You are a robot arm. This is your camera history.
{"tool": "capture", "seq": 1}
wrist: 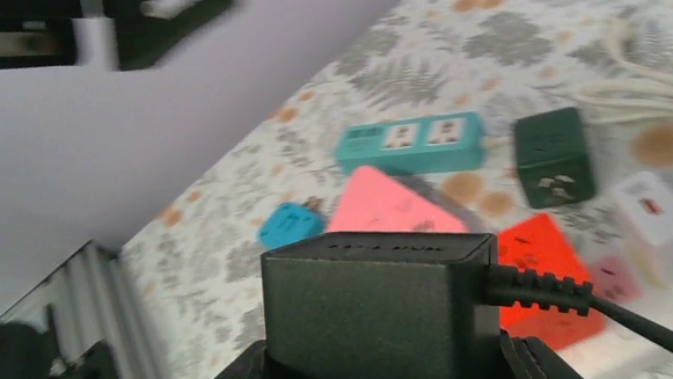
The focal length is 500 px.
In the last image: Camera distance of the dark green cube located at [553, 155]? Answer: Around 37.2cm.
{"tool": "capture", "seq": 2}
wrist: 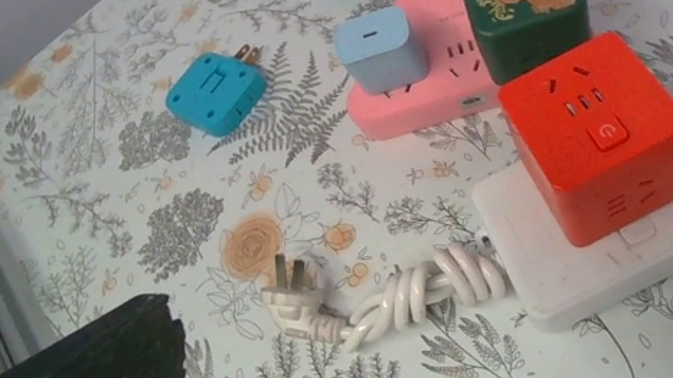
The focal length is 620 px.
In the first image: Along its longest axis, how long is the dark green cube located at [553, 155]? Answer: Estimated 7.5cm.
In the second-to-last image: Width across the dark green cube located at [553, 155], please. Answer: Somewhere near 5.2cm.
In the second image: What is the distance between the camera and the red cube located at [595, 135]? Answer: It's roughly 24.1cm from the lens.
